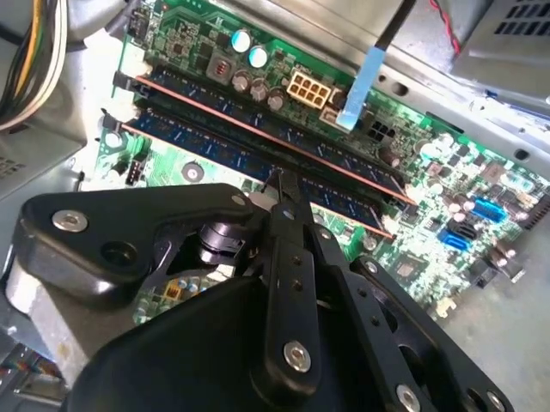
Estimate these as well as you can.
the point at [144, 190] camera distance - 91 mm
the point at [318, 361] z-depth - 63 mm
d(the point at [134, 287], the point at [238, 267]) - 47 mm
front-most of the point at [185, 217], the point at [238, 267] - the point at [185, 217]
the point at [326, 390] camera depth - 66 mm
